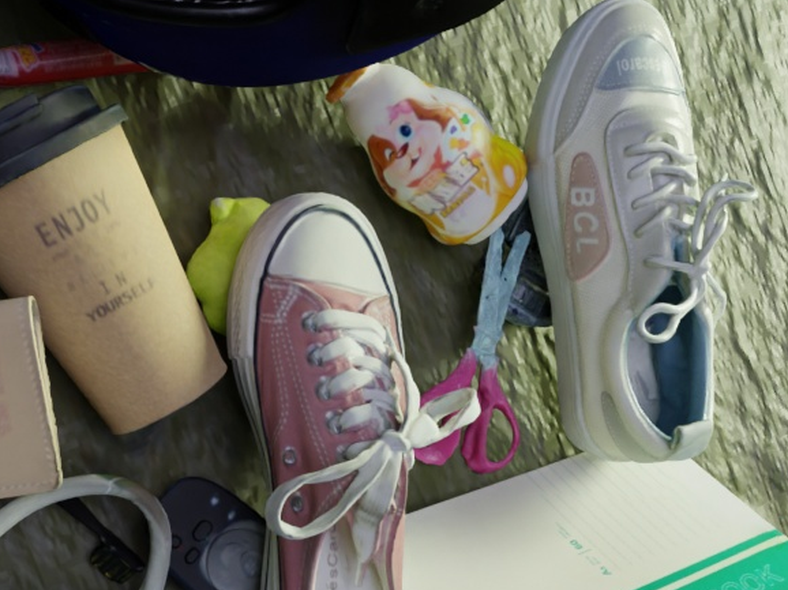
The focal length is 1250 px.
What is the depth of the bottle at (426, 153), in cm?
63.8
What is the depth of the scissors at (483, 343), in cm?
66.2
